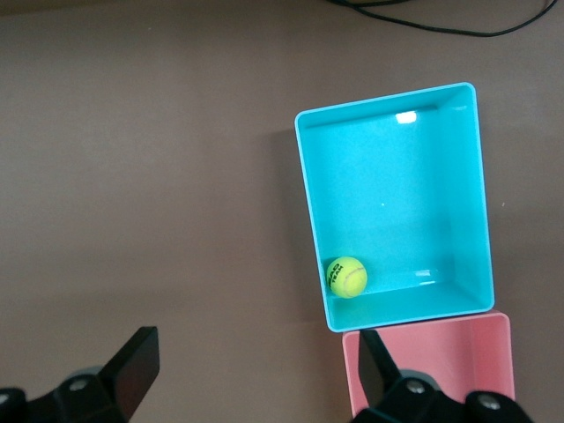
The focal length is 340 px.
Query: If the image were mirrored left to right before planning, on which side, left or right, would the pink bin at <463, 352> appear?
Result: left
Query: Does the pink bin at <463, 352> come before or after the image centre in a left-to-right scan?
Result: after
